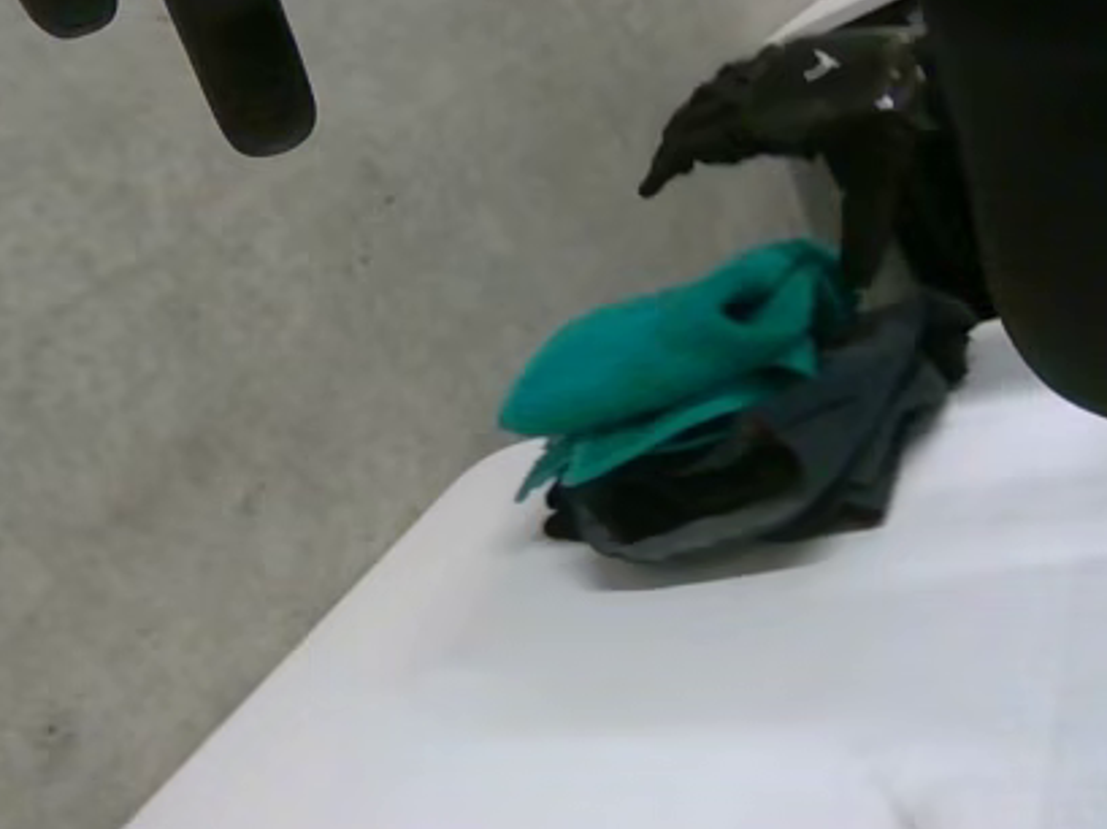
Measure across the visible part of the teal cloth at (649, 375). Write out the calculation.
True size ≈ 21.9 cm
Opposite edges: (509, 429), (851, 299)
Size in the image = sqrt((851 - 509)^2 + (429 - 299)^2) = 366 px
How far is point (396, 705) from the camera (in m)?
0.620
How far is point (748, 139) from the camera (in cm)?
58.2
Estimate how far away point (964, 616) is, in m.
0.442
